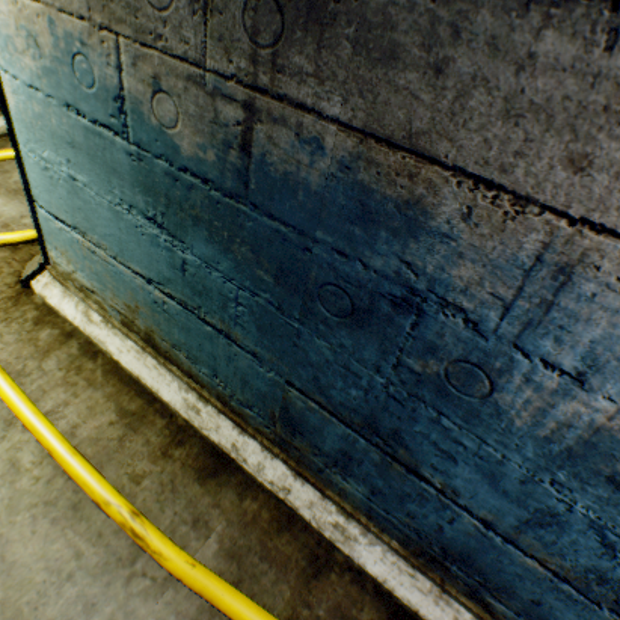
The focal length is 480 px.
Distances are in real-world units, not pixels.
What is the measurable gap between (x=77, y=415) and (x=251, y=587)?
101 centimetres

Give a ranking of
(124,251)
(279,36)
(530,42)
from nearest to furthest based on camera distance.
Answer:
1. (530,42)
2. (279,36)
3. (124,251)

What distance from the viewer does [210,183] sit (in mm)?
1360

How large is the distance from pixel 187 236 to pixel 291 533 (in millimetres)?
1237

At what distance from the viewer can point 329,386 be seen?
1603mm

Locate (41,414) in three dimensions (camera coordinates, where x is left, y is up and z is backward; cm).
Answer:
(118, -45, -208)

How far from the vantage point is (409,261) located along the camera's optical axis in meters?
1.13

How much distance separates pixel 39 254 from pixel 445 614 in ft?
8.17

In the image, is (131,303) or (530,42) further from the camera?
(131,303)

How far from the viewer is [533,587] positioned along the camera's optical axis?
159cm

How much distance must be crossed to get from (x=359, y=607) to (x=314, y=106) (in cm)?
174

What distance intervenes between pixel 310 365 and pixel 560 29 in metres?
1.13

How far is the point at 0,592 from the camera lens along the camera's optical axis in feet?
5.64

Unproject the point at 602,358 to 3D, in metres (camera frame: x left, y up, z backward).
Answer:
(-0.56, -0.08, -1.02)

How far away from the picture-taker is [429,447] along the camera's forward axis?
4.89 ft

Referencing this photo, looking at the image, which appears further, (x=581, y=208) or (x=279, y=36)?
(x=279, y=36)

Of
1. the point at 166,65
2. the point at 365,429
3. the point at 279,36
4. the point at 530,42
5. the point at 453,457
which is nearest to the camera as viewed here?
the point at 530,42

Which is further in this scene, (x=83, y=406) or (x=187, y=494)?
(x=83, y=406)

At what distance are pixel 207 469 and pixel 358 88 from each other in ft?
5.61

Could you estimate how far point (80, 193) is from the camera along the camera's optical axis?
72.4 inches

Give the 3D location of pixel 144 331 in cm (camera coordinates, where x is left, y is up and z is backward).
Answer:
(78, -9, -220)

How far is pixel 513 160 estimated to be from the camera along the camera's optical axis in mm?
875

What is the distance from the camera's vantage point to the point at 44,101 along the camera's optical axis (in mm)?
1614
